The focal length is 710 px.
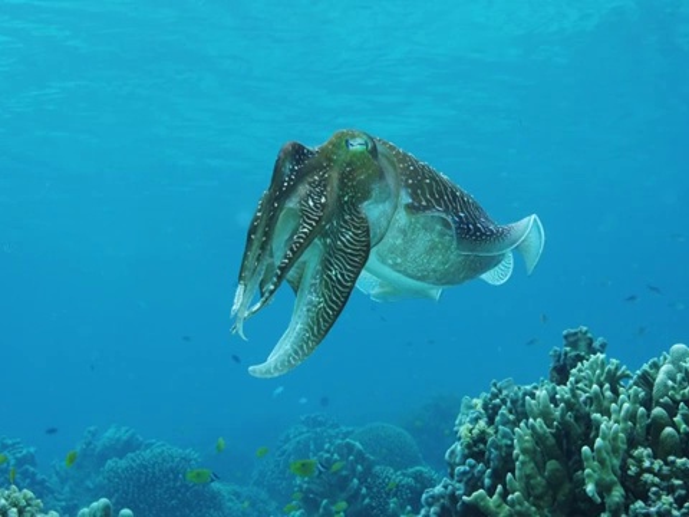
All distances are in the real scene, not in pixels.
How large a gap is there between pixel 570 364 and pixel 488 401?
95cm

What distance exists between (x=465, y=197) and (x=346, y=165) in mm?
1283

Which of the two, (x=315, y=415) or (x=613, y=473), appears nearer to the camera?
(x=613, y=473)

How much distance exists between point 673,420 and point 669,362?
1121mm

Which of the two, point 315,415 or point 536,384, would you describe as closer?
point 536,384

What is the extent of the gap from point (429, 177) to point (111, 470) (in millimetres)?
13563

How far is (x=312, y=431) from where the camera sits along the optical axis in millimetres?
18940

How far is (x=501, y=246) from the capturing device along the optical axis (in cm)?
443

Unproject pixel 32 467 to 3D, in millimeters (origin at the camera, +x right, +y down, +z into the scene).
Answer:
(-7724, 5173, 17885)

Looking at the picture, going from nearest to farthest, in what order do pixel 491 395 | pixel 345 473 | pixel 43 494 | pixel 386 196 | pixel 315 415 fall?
pixel 386 196 < pixel 491 395 < pixel 345 473 < pixel 43 494 < pixel 315 415

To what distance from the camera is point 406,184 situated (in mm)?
3952

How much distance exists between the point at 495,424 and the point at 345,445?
7.10 metres

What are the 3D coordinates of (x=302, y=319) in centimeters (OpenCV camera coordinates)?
(-20, 28, 329)

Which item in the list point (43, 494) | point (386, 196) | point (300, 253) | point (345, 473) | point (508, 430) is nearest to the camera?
point (300, 253)

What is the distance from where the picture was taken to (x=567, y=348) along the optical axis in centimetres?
641

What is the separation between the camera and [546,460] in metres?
3.92

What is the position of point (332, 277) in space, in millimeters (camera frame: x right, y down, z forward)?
(-55, 88, 3237)

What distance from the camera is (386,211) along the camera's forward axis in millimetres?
3741

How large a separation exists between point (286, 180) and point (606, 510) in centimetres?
227

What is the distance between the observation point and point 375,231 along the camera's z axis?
3.66m

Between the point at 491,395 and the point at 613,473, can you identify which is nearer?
the point at 613,473

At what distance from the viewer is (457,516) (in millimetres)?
4653

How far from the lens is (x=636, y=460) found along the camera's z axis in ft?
11.8
